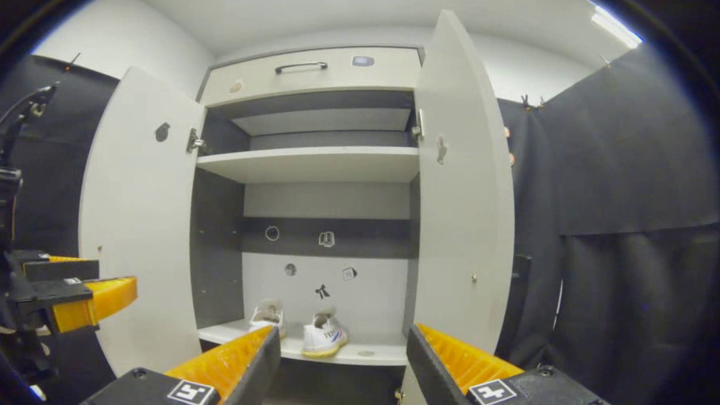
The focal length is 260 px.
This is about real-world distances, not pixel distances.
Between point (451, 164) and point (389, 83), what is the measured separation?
308mm

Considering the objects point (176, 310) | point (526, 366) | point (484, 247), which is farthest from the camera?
point (526, 366)

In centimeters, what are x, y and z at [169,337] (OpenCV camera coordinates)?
(-37.6, 29.2, 32.3)

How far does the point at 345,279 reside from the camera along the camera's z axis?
2.195 ft

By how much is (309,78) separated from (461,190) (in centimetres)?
44.1

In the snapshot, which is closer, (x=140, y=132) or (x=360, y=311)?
(x=140, y=132)

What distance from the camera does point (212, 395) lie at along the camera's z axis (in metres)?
0.050

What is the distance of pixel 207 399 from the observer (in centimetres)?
4.7

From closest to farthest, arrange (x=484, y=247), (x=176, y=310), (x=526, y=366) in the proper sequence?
(x=484, y=247) → (x=176, y=310) → (x=526, y=366)

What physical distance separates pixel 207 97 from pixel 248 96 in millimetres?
125

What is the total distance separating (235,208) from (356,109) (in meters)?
0.457

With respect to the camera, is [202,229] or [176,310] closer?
[176,310]

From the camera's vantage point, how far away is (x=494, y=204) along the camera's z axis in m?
0.181

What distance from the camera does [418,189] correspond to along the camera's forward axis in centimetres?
58.4

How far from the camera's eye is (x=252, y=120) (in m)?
0.630

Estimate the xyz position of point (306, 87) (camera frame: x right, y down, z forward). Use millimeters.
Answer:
(-108, -287, 492)

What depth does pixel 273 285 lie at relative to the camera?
0.675m

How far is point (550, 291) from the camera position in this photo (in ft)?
2.817

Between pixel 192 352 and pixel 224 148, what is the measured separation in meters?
0.594

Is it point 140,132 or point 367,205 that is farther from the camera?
point 367,205

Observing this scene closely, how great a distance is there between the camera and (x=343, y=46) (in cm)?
51.4

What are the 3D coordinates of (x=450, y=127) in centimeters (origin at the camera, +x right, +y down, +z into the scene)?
(11.2, -10.7, 28.9)

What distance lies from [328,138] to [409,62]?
36.1cm
